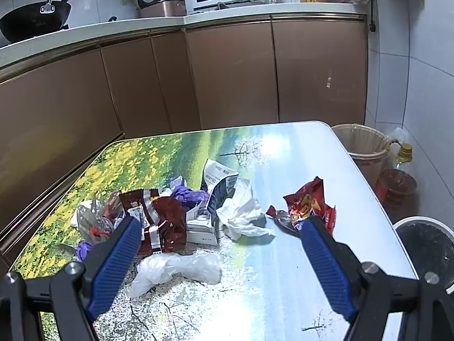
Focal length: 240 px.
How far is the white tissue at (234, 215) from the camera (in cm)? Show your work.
Physical size ≈ 5.3 cm
Edge pixels: (221, 222), (259, 204)
Apparent size = √((259 − 221)² + (222 − 204)²) = 42 px
Distance = focal length × physical size / apparent size = 240 × 5.3 / 42 = 30.3 cm
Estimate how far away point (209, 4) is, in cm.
149.6
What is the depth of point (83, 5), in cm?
105.5
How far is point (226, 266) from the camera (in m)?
0.259
